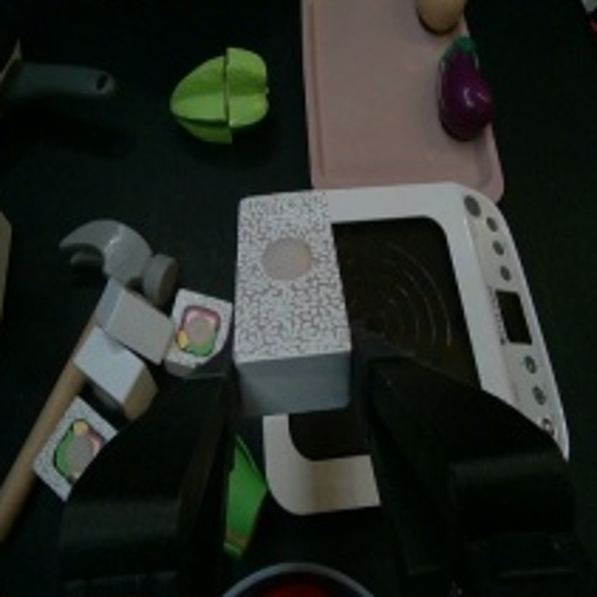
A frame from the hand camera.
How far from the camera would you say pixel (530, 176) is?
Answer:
351 mm
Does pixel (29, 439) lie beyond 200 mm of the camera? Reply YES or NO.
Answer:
YES
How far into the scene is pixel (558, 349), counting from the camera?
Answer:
306 mm
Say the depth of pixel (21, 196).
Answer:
318 mm
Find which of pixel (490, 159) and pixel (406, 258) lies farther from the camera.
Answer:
Pixel (490, 159)
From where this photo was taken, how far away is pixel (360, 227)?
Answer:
299 mm
